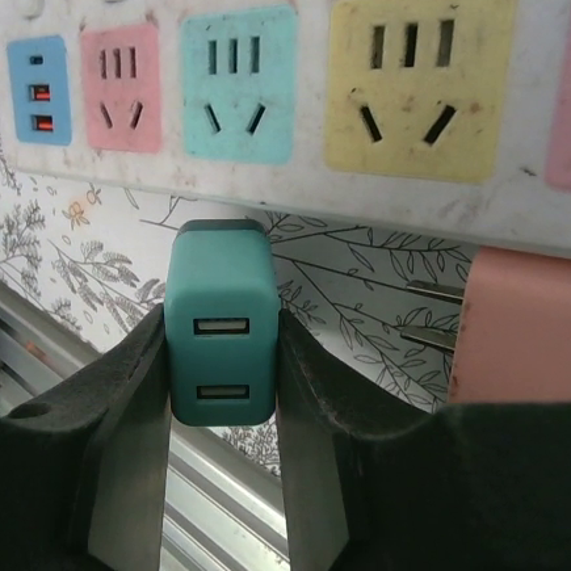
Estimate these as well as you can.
1. Rotating the picture 90 degrees counterclockwise, which would sit farther left, the teal plug or the white power strip?
the white power strip
2. Which direction should the white power strip be nudged, right or left, to bring it sideways toward the teal plug in the picture?
left
3. Which way does the white power strip travel if it's shoved inward, toward the photo's middle, right or left?
left
4. Rotate this image 180 degrees: would the teal plug then appear higher than the white power strip?
yes
